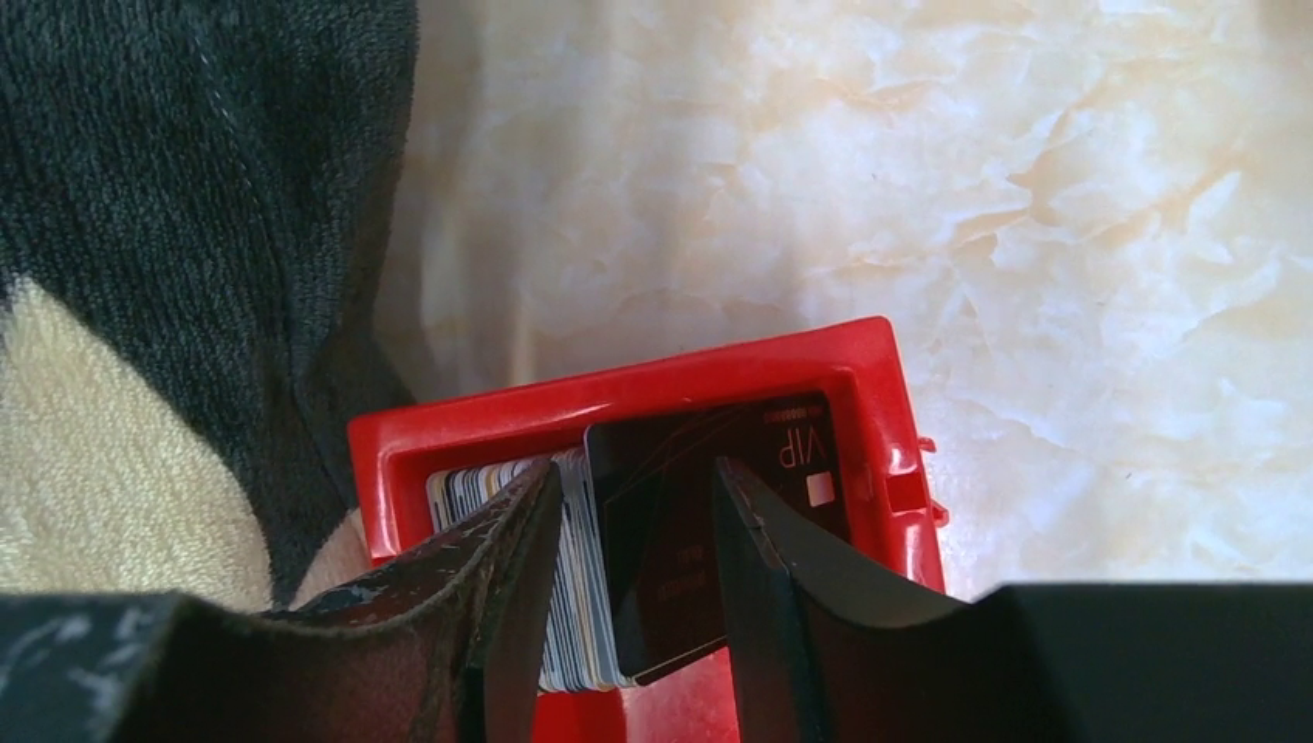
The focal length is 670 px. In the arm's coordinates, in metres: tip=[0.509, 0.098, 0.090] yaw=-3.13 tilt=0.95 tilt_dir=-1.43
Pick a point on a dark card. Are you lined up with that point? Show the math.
Dark card: at (654, 455)
Where the gripper would land if lowered vertically: (639, 468)
Gap right in the image: about 0.005 m
Gap up in the image: about 0.003 m
Image right, in the arm's axes = (cos(yaw), sin(yaw)) = (cos(-3.13), sin(-3.13)) = (-1.000, -0.012)
Image up, in the arm's axes = (-sin(yaw), cos(yaw)) = (0.012, -1.000)
Move = gap right * image right + gap up * image up = 0.005 * (-1.000, -0.012) + 0.003 * (0.012, -1.000) = (-0.005, -0.003) m
Goal = tip + move = (0.509, 0.098) + (-0.005, -0.003) = (0.504, 0.095) m
Length of the move = sqrt((-0.005)^2 + (-0.003)^2) = 0.006 m
Lined up (within 0.02 m)? 0.006 < 0.02, so yes
